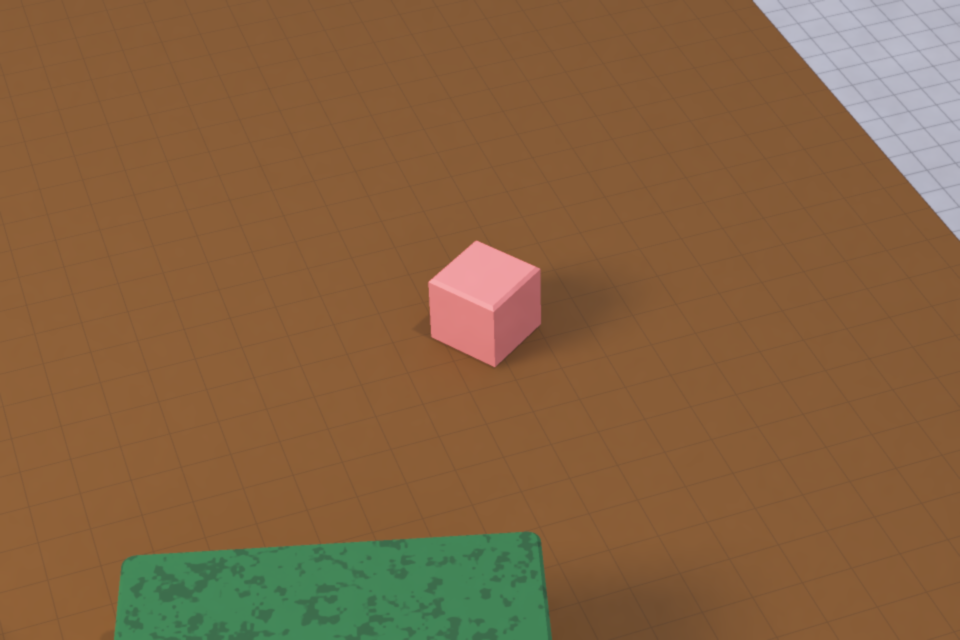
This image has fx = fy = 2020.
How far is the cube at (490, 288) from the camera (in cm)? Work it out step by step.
Real span ≈ 3.2 cm
Endpoints: (462, 350), (507, 254)
Span in the image = √((507 - 462)² + (350 - 254)²) = 106 px
Distance from the camera = focal length × real span / span in the image = 2020 × 3.2 / 106 = 61.0 cm
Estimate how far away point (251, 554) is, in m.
0.507
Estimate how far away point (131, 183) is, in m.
0.682
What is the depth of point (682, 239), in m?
0.652
